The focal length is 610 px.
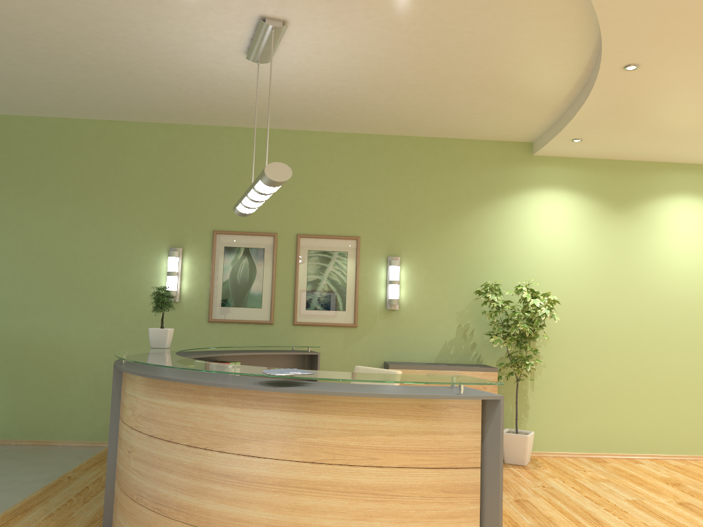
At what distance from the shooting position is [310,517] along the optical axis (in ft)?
9.44

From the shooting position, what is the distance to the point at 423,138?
688cm

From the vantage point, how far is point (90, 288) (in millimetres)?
6506

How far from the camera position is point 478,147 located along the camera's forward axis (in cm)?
690

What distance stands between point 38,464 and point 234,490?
11.5ft

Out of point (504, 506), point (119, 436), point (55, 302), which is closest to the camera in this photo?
point (119, 436)

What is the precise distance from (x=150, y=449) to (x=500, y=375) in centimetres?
431

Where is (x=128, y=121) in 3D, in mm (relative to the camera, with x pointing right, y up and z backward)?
(-2448, 1565, -6689)

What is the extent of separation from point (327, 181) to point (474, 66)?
2320mm

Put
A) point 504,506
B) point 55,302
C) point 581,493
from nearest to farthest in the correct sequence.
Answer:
1. point 504,506
2. point 581,493
3. point 55,302

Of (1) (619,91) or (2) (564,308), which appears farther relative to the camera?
(2) (564,308)

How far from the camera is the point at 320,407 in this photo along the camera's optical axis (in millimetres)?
2918

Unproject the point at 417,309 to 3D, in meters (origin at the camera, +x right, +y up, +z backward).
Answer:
(0.73, -0.51, -6.70)

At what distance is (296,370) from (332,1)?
8.02ft

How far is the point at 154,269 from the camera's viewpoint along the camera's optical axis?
6.56 meters

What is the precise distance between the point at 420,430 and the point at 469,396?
0.93 ft

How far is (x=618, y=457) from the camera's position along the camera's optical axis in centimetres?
667

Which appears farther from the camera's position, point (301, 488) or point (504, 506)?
point (504, 506)

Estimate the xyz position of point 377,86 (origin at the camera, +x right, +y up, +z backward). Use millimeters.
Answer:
(231, 1585, -5458)

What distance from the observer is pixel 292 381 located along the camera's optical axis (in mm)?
3245

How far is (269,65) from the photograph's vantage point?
5077 mm

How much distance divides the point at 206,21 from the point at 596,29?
108 inches

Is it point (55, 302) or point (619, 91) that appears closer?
point (619, 91)
